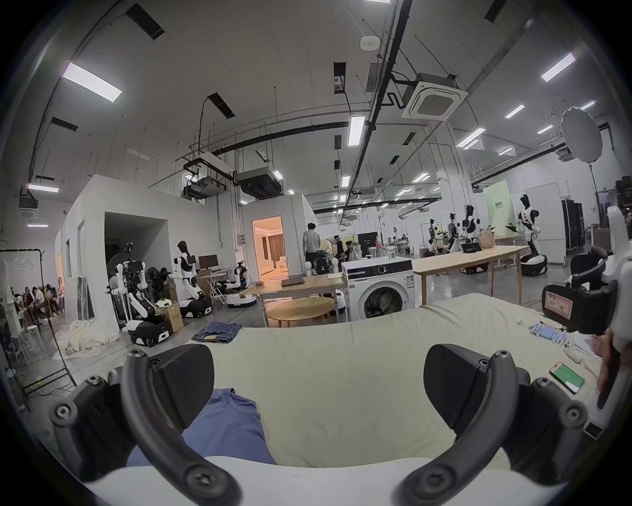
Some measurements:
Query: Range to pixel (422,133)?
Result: It's about 5.88m away.
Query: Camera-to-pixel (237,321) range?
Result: About 2.90m.
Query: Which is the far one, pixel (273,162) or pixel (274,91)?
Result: Pixel (273,162).
